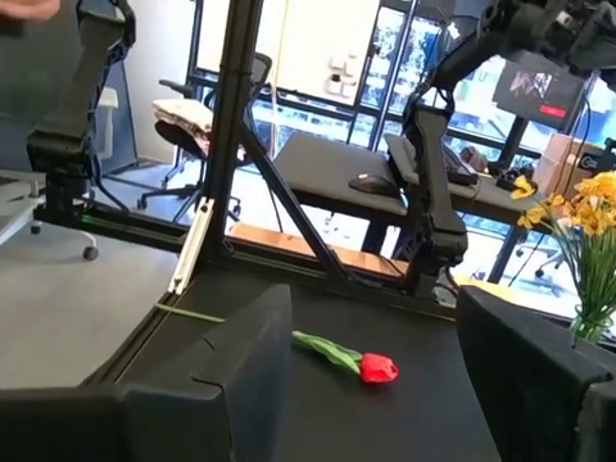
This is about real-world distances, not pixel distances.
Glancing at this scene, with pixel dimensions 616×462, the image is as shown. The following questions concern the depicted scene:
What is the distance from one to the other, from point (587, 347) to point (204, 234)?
0.637 metres

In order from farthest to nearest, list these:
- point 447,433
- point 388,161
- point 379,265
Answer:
point 388,161 → point 379,265 → point 447,433

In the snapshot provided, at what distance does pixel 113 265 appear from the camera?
7.044ft

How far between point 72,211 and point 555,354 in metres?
0.793

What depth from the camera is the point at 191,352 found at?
7.2 cm

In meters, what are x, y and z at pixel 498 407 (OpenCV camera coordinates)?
(0.039, 0.036, 0.082)

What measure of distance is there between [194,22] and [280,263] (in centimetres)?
279.6

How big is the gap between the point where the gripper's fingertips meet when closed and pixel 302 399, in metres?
0.407

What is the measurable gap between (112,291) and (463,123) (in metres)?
2.405

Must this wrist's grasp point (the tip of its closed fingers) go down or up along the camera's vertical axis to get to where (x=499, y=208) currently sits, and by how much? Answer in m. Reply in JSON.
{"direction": "up", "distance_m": 0.075}

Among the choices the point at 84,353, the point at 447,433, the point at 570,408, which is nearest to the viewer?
the point at 570,408

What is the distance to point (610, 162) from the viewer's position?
207.5cm

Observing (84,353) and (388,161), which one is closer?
(388,161)

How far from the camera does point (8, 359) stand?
1498 mm

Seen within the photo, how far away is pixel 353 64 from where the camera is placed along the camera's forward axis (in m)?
3.166

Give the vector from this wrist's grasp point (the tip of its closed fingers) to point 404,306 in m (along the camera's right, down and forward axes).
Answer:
(0.145, 0.109, 0.590)

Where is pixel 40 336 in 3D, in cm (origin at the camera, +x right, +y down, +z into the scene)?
(-97.8, 38.9, 161.6)

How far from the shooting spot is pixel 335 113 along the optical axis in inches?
129.27

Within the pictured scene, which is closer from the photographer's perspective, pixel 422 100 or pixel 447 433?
pixel 447 433

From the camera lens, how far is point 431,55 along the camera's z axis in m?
3.165

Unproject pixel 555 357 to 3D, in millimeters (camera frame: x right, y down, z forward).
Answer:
(41, 21, 65)

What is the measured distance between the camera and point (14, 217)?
2.323m

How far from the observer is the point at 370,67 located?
319.7 cm

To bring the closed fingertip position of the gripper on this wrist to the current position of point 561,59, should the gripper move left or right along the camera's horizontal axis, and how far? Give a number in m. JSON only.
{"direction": "right", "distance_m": 0.242}

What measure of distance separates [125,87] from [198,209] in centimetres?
304.1

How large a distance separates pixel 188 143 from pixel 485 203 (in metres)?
1.911
